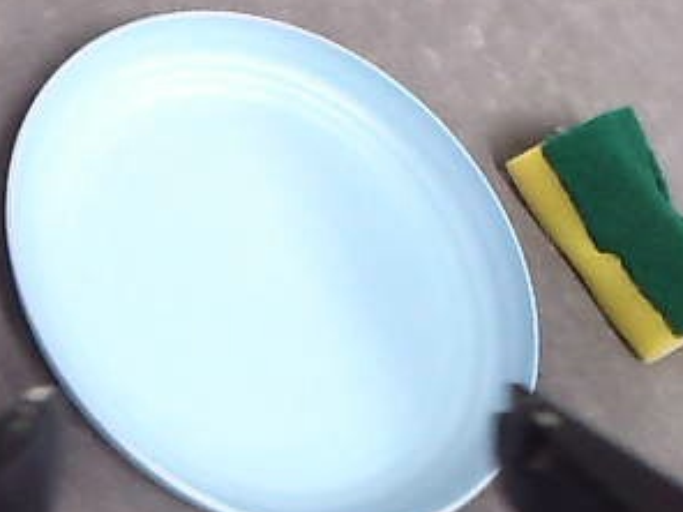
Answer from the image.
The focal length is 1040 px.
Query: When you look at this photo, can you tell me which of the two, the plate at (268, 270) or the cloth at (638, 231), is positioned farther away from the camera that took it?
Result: Looks like the cloth.
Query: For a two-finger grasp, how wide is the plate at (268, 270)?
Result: 20.5 cm or so.
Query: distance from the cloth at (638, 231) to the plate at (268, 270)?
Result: About 17.0 cm, straight-line.
